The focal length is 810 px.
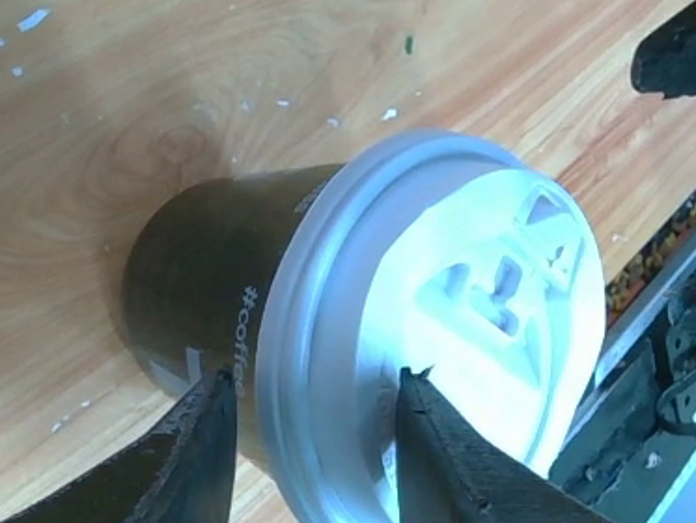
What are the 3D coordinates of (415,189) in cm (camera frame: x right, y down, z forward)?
(1.2, -1.3, 15.0)

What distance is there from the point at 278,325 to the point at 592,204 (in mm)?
269

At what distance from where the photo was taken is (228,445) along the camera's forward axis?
0.127m

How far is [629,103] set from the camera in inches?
15.33

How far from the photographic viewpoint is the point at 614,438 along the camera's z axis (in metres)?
0.416

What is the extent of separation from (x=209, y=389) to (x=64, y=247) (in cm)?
9.8

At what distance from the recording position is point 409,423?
121mm

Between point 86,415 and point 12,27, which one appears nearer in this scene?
point 12,27

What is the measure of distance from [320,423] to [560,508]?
61 mm

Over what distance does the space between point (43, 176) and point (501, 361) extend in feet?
0.400

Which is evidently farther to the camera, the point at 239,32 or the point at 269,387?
the point at 239,32

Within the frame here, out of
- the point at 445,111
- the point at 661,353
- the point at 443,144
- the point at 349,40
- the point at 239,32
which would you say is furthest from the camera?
the point at 661,353

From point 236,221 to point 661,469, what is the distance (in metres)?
0.357

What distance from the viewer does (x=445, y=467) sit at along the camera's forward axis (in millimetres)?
98

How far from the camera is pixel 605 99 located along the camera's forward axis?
374 millimetres

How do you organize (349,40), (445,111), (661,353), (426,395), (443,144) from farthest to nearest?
(661,353)
(445,111)
(349,40)
(443,144)
(426,395)

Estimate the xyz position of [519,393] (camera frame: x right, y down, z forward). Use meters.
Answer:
(0.036, 0.028, 0.172)

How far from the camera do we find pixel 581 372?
184 mm

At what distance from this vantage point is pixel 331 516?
14.8 cm

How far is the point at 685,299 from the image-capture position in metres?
0.129

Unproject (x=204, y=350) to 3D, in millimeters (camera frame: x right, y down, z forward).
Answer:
(-32, 20, 177)

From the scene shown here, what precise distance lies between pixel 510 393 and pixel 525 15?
8.01 inches

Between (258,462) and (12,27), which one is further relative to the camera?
(12,27)
